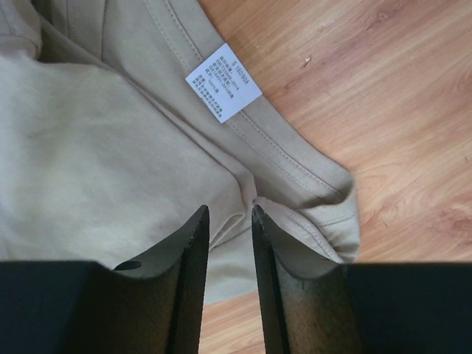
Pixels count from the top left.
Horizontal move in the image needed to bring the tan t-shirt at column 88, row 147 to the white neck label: right.
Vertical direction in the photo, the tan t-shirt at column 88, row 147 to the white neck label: up.
